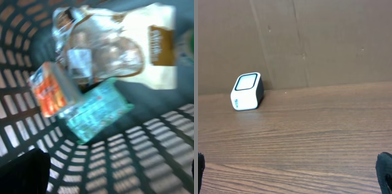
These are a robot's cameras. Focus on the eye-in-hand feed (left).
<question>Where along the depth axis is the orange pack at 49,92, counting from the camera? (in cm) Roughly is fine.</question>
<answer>26 cm</answer>
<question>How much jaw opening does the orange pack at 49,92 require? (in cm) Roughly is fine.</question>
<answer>6 cm</answer>
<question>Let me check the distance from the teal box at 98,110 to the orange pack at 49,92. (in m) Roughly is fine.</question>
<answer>0.09 m</answer>
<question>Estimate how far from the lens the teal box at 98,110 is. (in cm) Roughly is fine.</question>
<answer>32 cm</answer>
